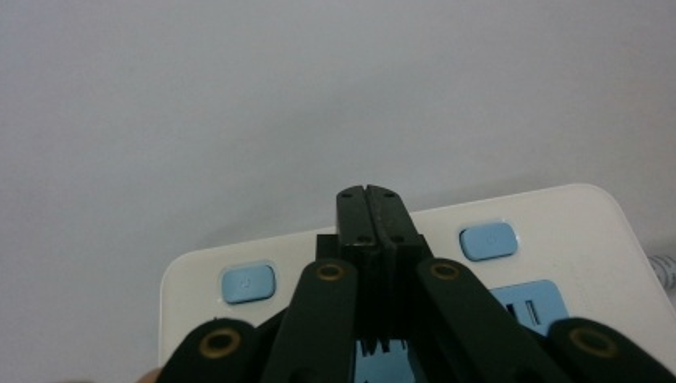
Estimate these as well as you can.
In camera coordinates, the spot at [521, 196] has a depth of 13.0 cm.
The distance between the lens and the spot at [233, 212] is 16.4 cm.
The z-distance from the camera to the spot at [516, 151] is 16.7 cm.
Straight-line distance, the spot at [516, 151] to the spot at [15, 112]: 26.7 cm.
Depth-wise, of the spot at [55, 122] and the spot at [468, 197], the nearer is the spot at [468, 197].
